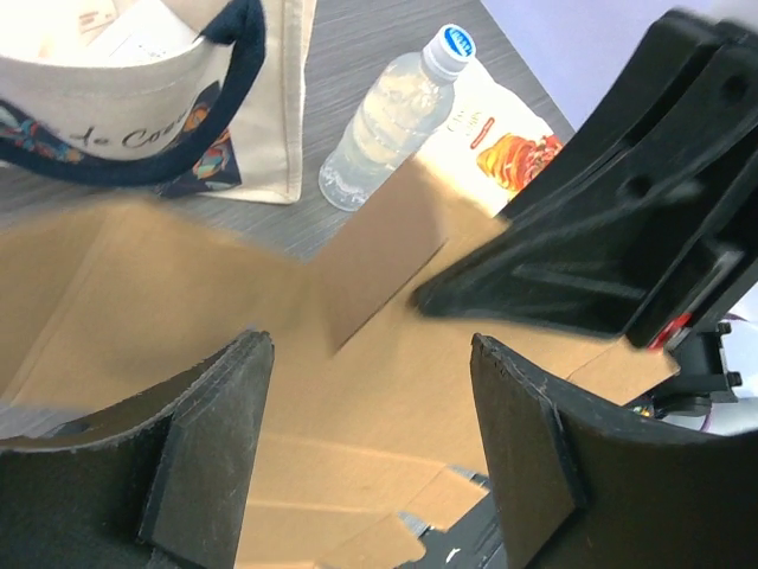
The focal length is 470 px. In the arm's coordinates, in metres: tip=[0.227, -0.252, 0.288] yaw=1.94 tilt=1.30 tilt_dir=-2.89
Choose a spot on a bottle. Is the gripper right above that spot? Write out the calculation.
Bottle: at (409, 101)
Going straight down, the gripper lands at: (338, 364)
Error right in the image ≈ 0.072 m
Error up in the image ≈ 0.221 m
Image right, in the arm's axes = (cos(yaw), sin(yaw)) = (cos(1.94), sin(1.94)) = (-0.361, 0.933)
Image up, in the arm's axes = (-sin(yaw), cos(yaw)) = (-0.933, -0.361)
Move = error right × image right + error up × image up = 0.072 × (-0.361, 0.933) + 0.221 × (-0.933, -0.361) = (-0.232, -0.013) m
New position = tip + move = (0.227, -0.252) + (-0.232, -0.013) = (-0.005, -0.265) m
Length of the move = √((-0.232)² + (-0.013)²) = 0.232 m
Lined up (within 0.02 m)? 0.232 ≥ 0.02, so no
